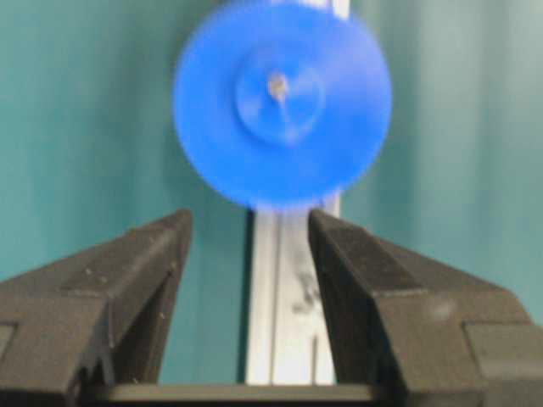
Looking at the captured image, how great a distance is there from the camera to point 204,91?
36.9 centimetres

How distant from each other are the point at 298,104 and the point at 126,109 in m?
0.148

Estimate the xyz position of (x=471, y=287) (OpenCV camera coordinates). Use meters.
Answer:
(0.038, 0.016, 0.099)

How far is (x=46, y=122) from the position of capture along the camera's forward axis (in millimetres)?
434

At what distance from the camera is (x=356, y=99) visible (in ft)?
1.200

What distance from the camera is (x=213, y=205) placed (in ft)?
1.333

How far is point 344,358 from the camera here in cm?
13.0

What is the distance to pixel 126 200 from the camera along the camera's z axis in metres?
0.414

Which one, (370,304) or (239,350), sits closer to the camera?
(370,304)

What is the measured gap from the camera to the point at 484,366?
0.078 meters

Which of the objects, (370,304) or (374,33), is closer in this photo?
(370,304)

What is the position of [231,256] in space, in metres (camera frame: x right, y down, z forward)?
(-0.023, 0.042, 0.398)

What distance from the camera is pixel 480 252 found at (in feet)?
1.256

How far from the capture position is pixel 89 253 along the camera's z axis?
0.118m

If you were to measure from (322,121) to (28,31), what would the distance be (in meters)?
0.267

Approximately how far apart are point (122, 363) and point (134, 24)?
1.229ft

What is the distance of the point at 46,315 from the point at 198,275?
0.310 metres

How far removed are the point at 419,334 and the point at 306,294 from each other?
297 millimetres

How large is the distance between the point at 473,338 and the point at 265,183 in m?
0.284

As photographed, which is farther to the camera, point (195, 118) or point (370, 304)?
point (195, 118)

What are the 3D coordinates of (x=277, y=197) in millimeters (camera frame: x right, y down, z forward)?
(11, -2, 367)
